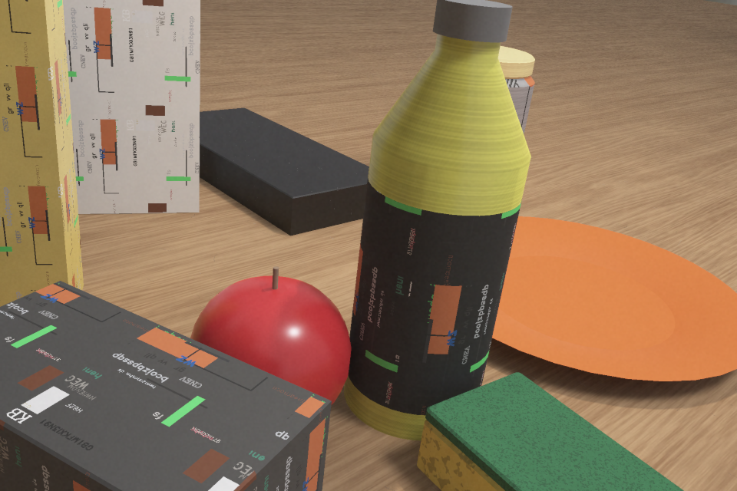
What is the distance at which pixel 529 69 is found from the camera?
1.805ft

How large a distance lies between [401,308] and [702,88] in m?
1.244

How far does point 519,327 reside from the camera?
0.415 metres

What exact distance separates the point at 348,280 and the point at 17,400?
0.910ft

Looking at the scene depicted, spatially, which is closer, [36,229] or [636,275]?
[36,229]

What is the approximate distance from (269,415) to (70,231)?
21.9cm

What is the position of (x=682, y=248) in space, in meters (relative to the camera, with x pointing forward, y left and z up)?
(0.579, -0.262, -0.003)

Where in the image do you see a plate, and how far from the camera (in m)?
[614,304], 0.465 m

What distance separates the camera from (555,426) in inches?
11.55

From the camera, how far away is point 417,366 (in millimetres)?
309

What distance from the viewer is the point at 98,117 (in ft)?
1.592

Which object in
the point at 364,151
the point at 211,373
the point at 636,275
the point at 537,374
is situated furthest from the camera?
the point at 364,151

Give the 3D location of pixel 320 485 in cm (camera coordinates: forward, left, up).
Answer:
(23.2, 1.6, -8.0)

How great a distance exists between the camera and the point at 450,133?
0.271 m

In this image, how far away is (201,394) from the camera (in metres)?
0.214

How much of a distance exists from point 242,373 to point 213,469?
1.73 inches

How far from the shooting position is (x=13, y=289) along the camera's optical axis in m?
0.364

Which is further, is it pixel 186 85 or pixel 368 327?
pixel 186 85
